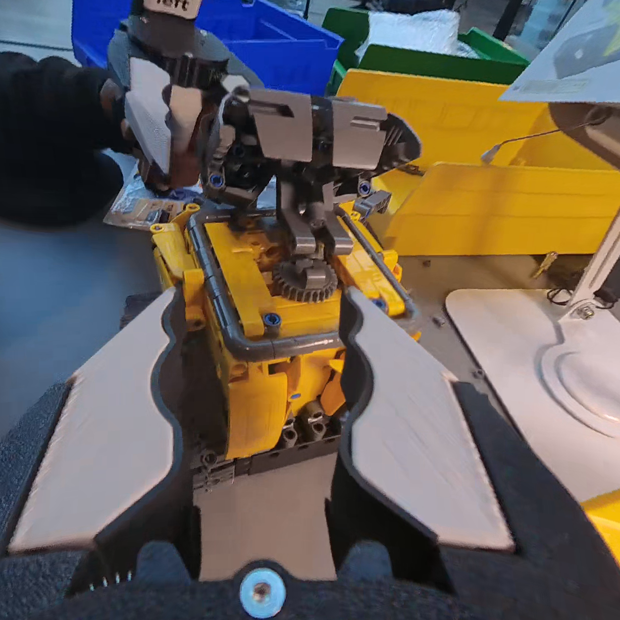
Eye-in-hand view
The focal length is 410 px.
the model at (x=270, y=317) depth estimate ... 0.16 m.
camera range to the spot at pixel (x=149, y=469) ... 0.07 m.
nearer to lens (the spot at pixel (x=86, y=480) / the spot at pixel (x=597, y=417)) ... The spot at pixel (x=86, y=480).
